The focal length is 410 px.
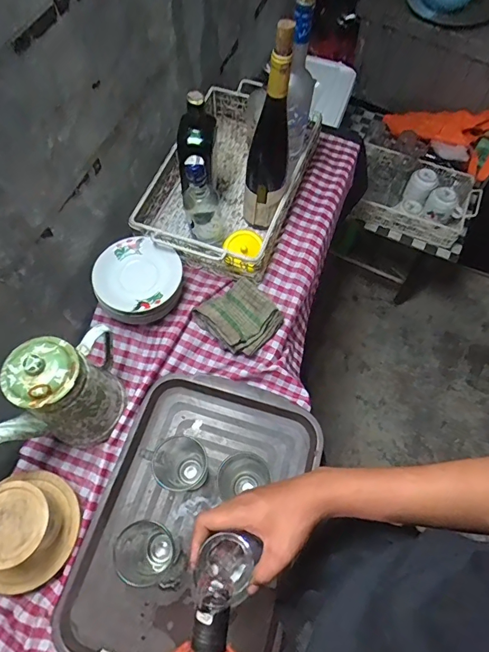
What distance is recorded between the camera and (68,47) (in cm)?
51.5

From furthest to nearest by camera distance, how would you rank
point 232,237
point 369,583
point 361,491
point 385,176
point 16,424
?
point 385,176, point 232,237, point 16,424, point 361,491, point 369,583

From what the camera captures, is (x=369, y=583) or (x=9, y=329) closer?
(x=369, y=583)

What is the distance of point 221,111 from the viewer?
925mm

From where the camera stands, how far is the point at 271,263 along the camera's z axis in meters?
0.783

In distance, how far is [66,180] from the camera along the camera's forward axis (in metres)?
0.589

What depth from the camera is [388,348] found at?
157.3cm

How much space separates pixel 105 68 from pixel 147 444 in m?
0.573

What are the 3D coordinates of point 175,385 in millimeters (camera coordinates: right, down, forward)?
(-118, 102, 705)

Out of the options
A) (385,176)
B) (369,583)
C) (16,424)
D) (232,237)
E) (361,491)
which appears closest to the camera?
(369,583)

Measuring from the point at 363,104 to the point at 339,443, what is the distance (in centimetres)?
117.4

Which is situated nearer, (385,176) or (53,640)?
(53,640)

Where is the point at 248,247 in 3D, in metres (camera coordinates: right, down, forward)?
(0.008, -0.147, 0.765)

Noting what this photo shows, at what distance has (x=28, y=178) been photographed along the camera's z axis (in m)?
0.519

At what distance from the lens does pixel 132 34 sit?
620mm

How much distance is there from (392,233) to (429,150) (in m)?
0.276

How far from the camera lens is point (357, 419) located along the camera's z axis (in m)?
1.446

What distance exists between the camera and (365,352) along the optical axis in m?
1.561

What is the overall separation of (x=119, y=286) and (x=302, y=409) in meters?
0.371

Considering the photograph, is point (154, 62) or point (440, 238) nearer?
point (154, 62)

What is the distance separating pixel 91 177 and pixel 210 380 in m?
0.379

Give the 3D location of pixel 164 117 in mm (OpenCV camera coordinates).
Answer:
(-152, -397, 784)

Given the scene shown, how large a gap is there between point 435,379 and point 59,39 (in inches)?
59.84
